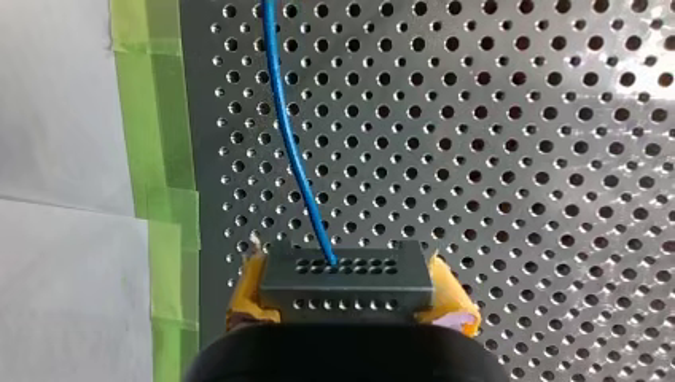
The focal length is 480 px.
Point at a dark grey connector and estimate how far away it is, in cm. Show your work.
Position in the image: (347, 274)
Endpoints: (261, 281), (432, 281)
Size in pixels = 432 − 261 = 171 px
Actual size ≈ 4.0 cm
Distance = focal length × actual size / size in pixels = 480 × 4.0 / 171 = 11.2 cm
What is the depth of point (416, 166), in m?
0.313
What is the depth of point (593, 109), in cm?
28.5
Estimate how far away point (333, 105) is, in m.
0.312
